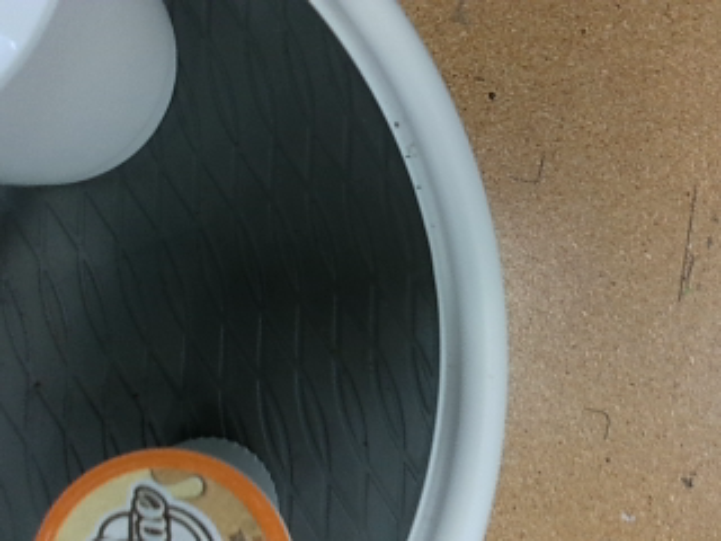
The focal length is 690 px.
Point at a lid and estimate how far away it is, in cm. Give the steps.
Location: (158, 494)
Edges: (61, 494), (262, 494)
Size in the image = 262 − 61 = 201 px
Actual size ≈ 3.7 cm
Depth = focal length × actual size ÷ size in the image = 690 × 3.7 ÷ 201 = 12.7 cm
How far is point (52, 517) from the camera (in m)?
0.130
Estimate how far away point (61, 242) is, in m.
0.174
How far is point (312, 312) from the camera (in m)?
0.177
